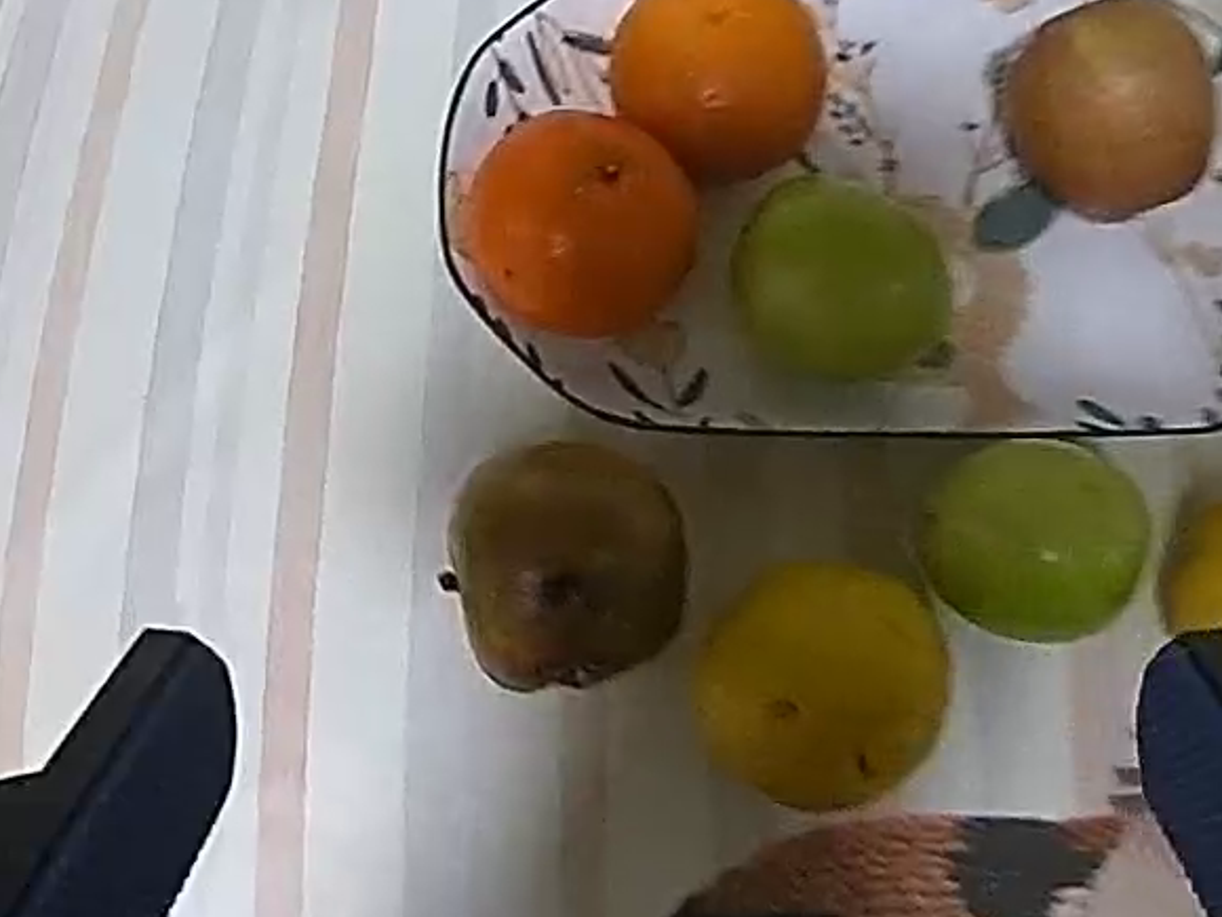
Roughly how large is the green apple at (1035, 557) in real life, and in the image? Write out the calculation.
Actual span ~ 5.2 cm
Opposite edges: (1035, 441), (1035, 641)
Span in the image = 641 - 441 = 200 px
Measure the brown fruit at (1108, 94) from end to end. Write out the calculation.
Actual span ~ 6.2 cm
Opposite edges: (1071, 10), (1157, 205)
Span in the image = sqrt((1157 - 1071)**2 + (205 - 10)**2) = 213 px
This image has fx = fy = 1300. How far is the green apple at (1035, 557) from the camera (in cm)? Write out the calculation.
Distance = focal length * actual span / span in the image = 1300 * 5.2 / 200 = 33.8 cm
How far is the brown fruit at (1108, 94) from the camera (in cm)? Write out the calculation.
Distance = focal length * actual span / span in the image = 1300 * 6.2 / 213 = 37.8 cm
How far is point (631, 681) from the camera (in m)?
0.339
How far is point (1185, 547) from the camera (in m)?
0.335
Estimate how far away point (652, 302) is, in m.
0.344
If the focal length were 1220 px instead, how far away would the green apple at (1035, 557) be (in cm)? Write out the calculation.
Distance = focal length * actual span / span in the image = 1220 * 5.2 / 200 = 31.7 cm
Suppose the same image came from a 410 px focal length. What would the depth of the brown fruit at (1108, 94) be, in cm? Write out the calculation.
Distance = focal length * actual span / span in the image = 410 * 6.2 / 213 = 11.9 cm
